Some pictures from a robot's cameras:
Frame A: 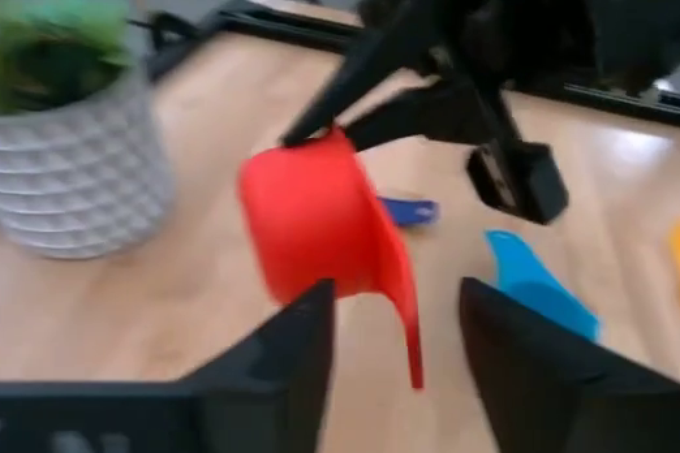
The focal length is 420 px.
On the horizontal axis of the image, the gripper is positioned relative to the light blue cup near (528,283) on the left.
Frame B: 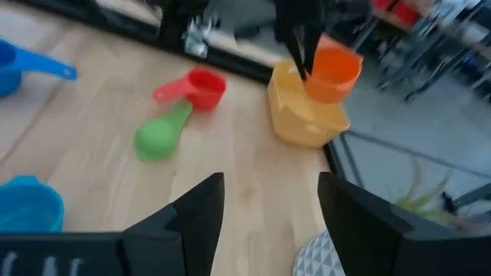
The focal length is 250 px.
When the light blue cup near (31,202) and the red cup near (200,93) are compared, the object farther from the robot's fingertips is the red cup.
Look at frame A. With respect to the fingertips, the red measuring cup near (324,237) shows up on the left side of the frame.
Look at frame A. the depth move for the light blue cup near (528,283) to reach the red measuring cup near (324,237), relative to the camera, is closer
